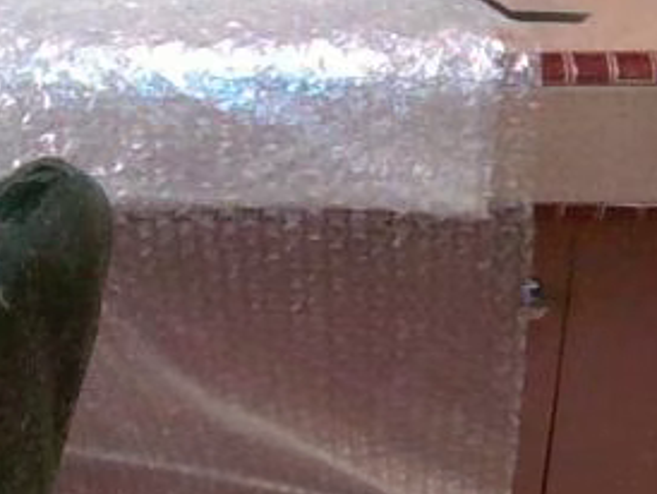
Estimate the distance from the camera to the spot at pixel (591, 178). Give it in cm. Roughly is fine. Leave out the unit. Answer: 46
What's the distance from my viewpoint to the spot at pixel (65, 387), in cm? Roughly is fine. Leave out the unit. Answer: 9
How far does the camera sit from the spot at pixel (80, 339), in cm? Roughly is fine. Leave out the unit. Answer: 9
